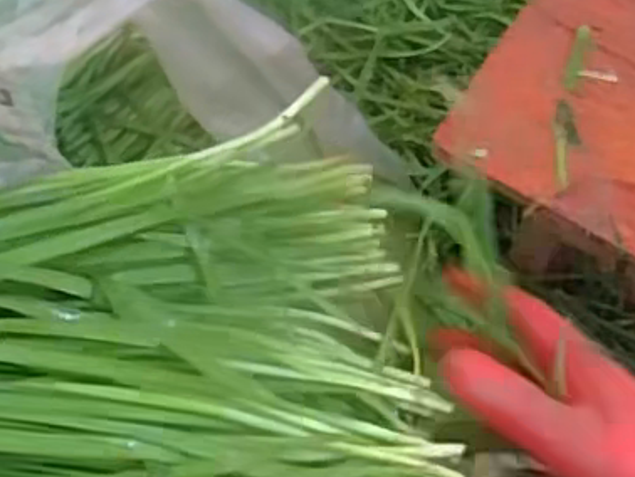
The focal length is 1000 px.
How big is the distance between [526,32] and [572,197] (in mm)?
129

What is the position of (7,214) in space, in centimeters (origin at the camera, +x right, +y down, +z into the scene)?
(-12.7, -1.1, 41.9)

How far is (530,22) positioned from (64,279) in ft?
1.341

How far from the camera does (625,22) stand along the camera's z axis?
68.0 centimetres

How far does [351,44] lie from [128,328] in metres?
0.720

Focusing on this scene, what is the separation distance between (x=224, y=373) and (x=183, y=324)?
2.9 centimetres

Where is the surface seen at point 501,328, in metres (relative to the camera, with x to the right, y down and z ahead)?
(0.082, 0.039, 0.447)

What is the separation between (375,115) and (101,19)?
1.319ft

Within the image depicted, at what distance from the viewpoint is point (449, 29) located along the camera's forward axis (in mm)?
1113

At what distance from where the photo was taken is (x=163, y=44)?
81.0cm

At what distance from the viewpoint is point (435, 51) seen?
43.46 inches

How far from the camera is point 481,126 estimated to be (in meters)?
0.648

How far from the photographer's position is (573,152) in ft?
2.085

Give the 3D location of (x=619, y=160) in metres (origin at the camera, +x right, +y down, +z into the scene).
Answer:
(0.194, -0.050, 0.633)

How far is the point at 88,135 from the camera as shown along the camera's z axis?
85.8 centimetres

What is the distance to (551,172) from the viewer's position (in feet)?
2.052

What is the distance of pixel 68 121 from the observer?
848mm

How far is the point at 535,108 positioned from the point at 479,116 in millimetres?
37
